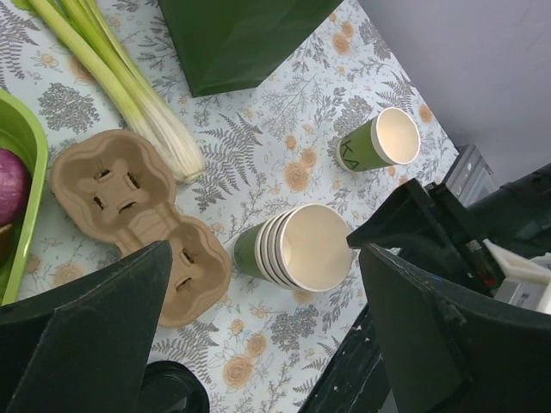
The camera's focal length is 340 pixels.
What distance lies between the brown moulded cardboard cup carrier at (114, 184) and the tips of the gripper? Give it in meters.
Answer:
I'd put it at 0.287 meters.
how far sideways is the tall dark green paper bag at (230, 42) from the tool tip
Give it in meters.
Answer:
Around 0.040 meters to the left.
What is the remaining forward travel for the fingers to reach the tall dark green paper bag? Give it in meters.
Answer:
0.276 meters.
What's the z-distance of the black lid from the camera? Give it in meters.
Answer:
Estimated at 0.365 meters.
